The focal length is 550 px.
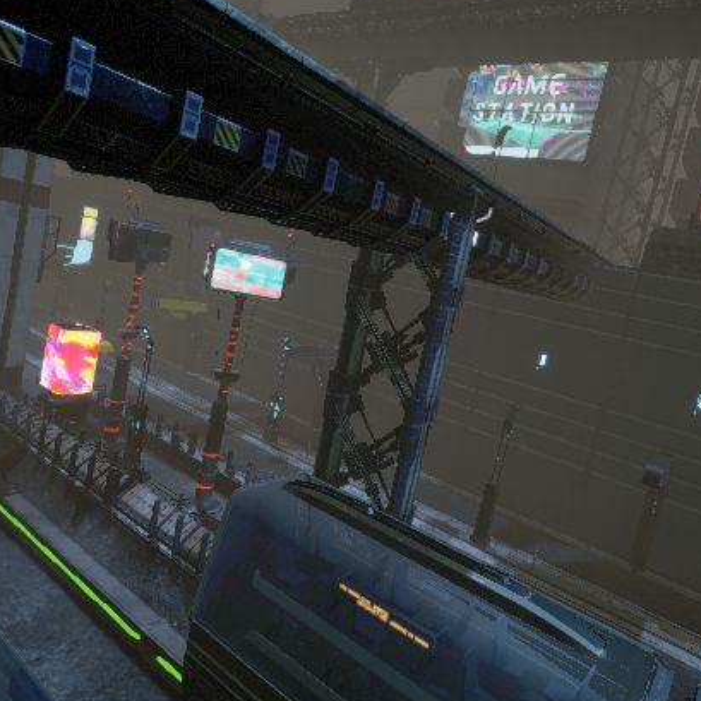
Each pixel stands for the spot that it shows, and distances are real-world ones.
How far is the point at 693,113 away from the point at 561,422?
214 ft

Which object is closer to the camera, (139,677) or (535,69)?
(139,677)

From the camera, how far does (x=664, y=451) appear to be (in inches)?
846

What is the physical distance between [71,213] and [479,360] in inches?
1629

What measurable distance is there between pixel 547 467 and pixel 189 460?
15520 millimetres

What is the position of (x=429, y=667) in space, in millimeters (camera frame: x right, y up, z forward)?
(1409, -5486, 9641)

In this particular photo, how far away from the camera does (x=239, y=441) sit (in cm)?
2789

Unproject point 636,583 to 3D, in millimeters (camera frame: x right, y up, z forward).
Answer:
(11122, -8993, 20668)

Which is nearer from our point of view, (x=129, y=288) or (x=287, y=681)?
(x=287, y=681)

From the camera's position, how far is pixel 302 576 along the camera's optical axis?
35.5ft

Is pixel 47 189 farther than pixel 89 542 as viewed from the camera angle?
Yes

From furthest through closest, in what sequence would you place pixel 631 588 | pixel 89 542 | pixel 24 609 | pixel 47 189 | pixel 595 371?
pixel 47 189
pixel 595 371
pixel 631 588
pixel 89 542
pixel 24 609

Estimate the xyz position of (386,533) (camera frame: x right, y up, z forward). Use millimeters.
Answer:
(681, -3245, 9856)

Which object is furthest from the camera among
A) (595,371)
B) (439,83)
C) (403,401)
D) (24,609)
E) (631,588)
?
(439,83)

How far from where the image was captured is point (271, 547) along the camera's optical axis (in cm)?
1259

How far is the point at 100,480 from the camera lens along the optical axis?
2029 centimetres

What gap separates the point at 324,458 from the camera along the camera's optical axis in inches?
608

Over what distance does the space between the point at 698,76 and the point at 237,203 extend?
3804cm

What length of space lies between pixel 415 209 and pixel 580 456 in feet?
55.9

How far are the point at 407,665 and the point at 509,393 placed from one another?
18160mm

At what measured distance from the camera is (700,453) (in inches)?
814

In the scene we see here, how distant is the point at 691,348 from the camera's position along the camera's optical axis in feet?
68.4

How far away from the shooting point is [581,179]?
1323 inches
